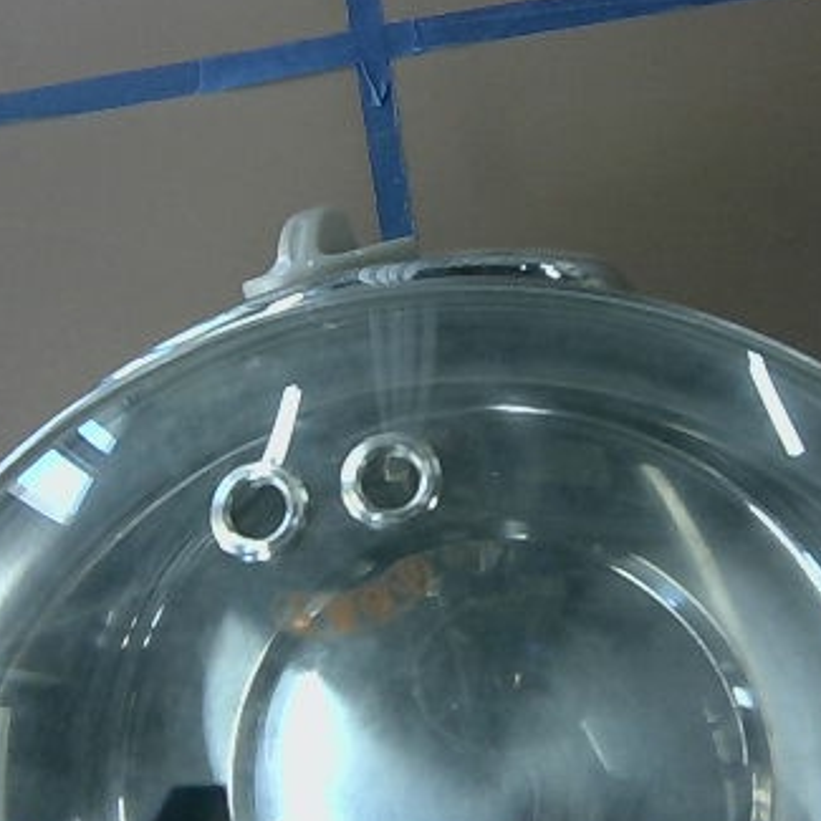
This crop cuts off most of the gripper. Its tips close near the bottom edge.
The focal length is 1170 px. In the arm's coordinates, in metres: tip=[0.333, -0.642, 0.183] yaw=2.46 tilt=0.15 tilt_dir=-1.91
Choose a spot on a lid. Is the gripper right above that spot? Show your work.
Lid: pixel (430, 551)
Spot straight below the gripper: (570, 635)
Error right in the picture: about -0.033 m
Error up in the picture: about 0.022 m
Picture right, in the arm's axes = (cos(yaw), sin(yaw)) = (cos(2.46), sin(2.46)) = (-0.777, 0.630)
Picture up, in the arm's axes = (-sin(yaw), cos(yaw)) = (-0.630, -0.777)
Move = error right * picture right + error up * picture up = -0.033 * (-0.777, 0.630) + 0.022 * (-0.630, -0.777) = (0.012, -0.038) m
Goal = tip + move = (0.333, -0.642) + (0.012, -0.038) = (0.345, -0.680) m
Distance to move = sqrt(0.012^2 + (-0.038)^2) = 0.040 m
Lined up (within 0.02 m)? 0.040 >= 0.02, so no
